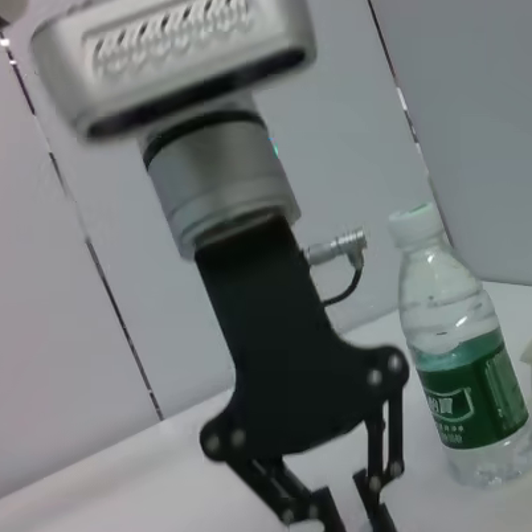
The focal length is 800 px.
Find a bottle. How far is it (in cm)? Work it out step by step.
Location: (458, 369)
Opposite edges: (413, 211), (501, 481)
Size in the image = √((501 − 413)² + (481 − 211)²) = 284 px
True size ≈ 17.6 cm
Depth = focal length × true size / size in the image = 800 × 17.6 / 284 = 49.6 cm
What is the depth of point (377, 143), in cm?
98.5
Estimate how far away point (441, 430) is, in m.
0.510
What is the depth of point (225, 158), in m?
0.357
